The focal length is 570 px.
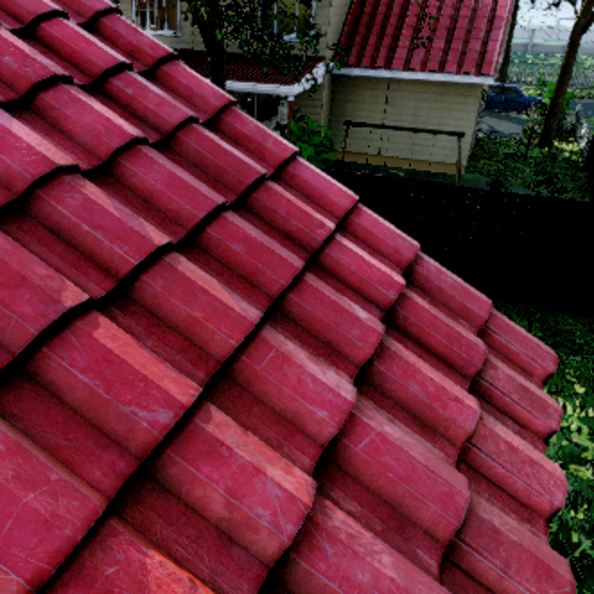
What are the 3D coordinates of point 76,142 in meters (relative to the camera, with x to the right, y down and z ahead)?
(-1.02, -0.70, 2.54)

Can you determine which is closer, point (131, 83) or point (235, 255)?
point (235, 255)

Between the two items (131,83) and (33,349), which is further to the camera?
(131,83)

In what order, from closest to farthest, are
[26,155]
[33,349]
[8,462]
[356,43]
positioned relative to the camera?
1. [8,462]
2. [33,349]
3. [26,155]
4. [356,43]

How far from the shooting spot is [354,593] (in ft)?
5.56

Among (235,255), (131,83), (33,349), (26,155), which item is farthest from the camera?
(131,83)

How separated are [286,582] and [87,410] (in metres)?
0.78

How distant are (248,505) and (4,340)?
88 centimetres

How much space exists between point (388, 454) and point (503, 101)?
33.7 metres

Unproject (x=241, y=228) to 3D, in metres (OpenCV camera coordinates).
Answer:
(-0.28, -0.32, 2.68)

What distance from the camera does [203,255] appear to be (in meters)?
2.55

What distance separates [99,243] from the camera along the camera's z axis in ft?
6.90

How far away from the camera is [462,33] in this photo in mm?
19756

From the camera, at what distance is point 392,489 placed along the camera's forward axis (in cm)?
214

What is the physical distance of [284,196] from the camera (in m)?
3.15

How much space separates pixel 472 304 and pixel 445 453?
1272 millimetres

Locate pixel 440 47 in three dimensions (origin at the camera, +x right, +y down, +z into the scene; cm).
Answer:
(451, -809, 1970)

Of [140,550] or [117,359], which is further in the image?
[117,359]

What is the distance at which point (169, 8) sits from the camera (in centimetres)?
2362

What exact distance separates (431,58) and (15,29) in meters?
18.7

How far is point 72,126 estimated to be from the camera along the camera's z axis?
2.55 metres

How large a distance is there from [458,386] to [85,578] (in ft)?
6.60

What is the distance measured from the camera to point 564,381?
9974 millimetres
